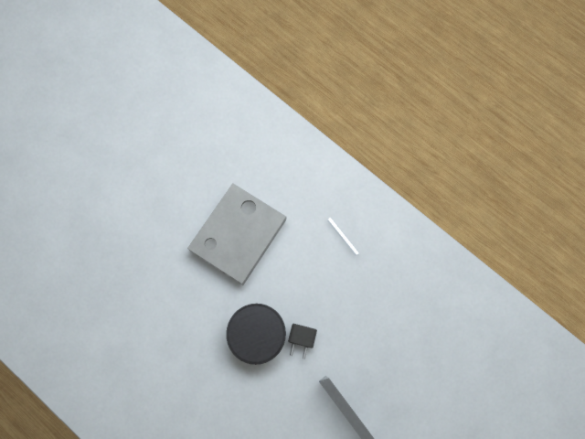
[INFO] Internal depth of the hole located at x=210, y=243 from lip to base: 0.2 inches
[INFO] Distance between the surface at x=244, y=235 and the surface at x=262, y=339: 6.1 inches
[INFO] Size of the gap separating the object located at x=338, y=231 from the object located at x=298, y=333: 5.0 inches
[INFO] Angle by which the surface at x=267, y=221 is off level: 0 degrees
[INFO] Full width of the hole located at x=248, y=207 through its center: 0.9 inches
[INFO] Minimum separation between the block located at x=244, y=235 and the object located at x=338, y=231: 2.5 inches
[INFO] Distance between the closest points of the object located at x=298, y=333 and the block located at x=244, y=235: 3.7 inches
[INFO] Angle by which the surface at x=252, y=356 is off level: 1 degree
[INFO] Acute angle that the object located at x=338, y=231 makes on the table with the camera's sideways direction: 52 degrees
